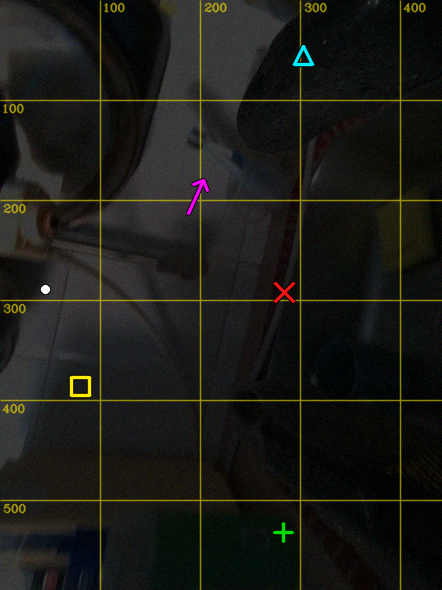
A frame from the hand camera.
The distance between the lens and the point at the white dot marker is 0.512 m.
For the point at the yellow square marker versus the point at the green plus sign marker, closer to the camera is the point at the green plus sign marker.
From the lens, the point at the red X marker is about 0.499 m away.
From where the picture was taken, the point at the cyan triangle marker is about 0.068 m away.
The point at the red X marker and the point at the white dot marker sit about 0.330 m from each other.
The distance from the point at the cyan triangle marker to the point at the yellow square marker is 0.541 m.
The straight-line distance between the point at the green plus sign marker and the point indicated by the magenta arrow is 0.456 m.
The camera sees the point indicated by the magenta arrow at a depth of 0.557 m.
